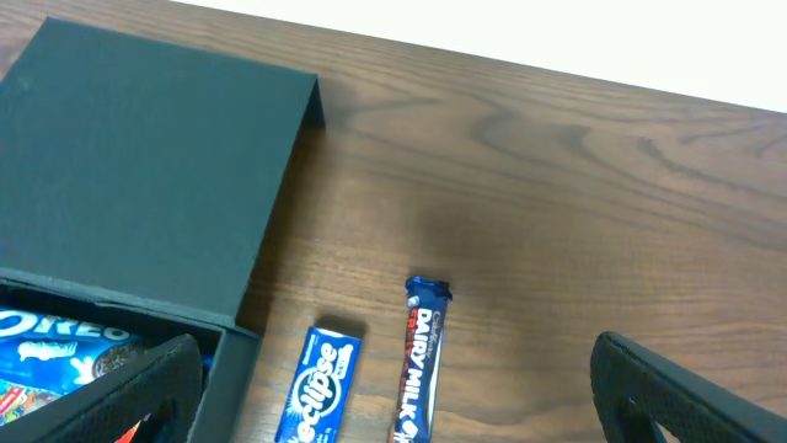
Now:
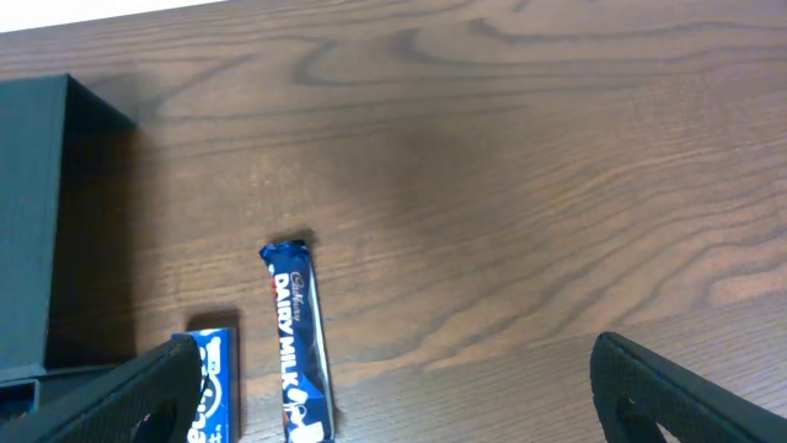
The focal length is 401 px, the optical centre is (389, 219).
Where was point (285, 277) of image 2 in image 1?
[429, 313]
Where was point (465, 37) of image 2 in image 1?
[631, 151]
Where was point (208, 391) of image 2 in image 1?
[328, 393]
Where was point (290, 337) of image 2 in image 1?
[419, 371]
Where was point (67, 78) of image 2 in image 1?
[315, 78]
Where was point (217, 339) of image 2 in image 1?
[350, 346]
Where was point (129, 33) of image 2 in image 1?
[340, 47]
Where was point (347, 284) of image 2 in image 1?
[470, 338]
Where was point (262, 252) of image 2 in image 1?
[407, 281]
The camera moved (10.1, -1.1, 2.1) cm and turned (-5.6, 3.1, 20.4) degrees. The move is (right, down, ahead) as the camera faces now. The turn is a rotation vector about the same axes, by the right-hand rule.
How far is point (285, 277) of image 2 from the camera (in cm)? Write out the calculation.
In image 1: (429, 313)
Lens distortion: small
With the camera's turn undone = (429, 313) rotated by (5.6, -3.1, -20.4) degrees = (430, 257)
Disparity in x = 430 - 285 = 145 px
Pixels from centre = 430 - 389 = 41 px
Depth = (focal length * move right - pixels from centre * move ahead) / disparity = (401 * 10.1 - 41 * 2.1) / 145 = (4050.1 - 86.1) / 145 = 3964 / 145 = 27.3 cm
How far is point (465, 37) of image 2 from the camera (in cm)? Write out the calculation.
In image 1: (631, 151)
Lens distortion: small
With the camera's turn undone = (631, 151) rotated by (5.6, -3.1, -20.4) degrees = (564, 36)
Disparity in x = 564 - 465 = 99 px
Pixels from centre = 564 - 389 = 175 px
Depth = (focal length * move right - pixels from centre * move ahead) / disparity = (401 * 10.1 - 175 * 2.1) / 99 = (4050.1 - 367.5) / 99 = 3682.6 / 99 = 37.2 cm
